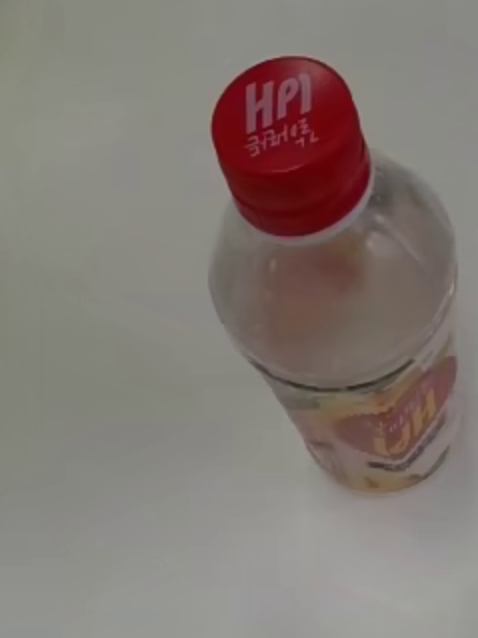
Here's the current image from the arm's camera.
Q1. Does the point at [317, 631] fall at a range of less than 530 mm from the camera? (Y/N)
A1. Y

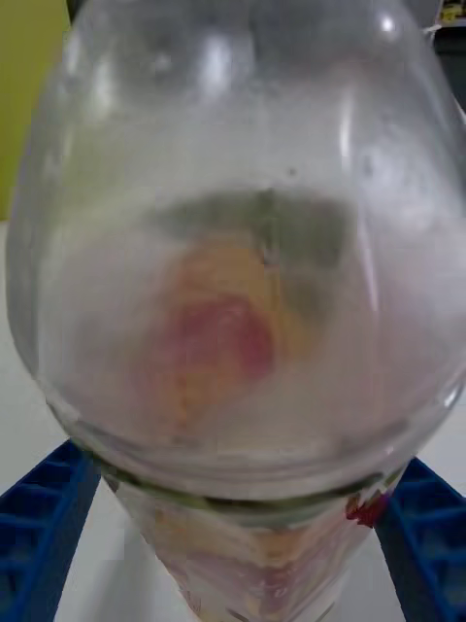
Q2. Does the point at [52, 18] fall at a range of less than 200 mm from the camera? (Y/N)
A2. N

